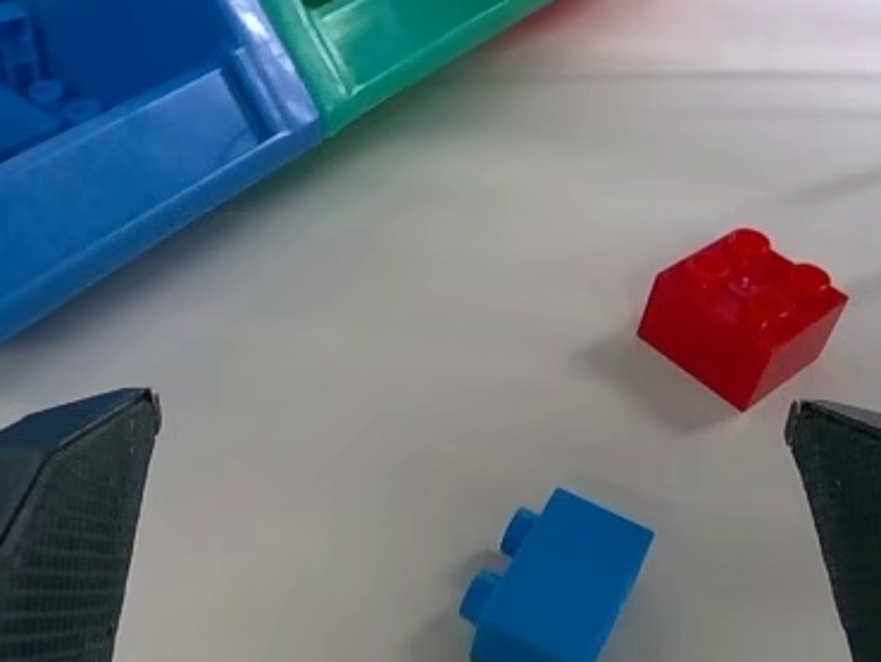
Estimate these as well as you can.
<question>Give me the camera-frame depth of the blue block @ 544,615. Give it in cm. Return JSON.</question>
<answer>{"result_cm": 16.0}</answer>
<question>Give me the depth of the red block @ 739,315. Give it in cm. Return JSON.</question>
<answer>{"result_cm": 21.6}</answer>
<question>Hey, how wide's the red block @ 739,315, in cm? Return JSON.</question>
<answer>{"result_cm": 3.9}</answer>
